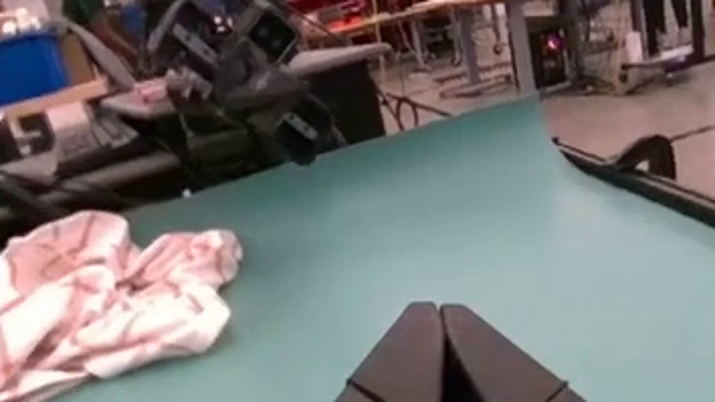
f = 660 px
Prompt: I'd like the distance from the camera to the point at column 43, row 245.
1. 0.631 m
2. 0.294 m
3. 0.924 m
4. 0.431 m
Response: 1.

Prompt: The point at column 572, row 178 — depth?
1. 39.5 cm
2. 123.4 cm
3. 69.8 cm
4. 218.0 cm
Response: 3.

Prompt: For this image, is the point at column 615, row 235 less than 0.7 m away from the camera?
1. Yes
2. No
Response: 1.

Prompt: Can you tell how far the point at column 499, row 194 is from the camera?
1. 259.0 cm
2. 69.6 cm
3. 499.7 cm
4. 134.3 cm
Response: 2.

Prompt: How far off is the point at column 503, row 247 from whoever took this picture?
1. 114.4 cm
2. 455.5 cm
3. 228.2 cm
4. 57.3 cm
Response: 4.

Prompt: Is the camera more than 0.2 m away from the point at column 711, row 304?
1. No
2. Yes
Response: 2.

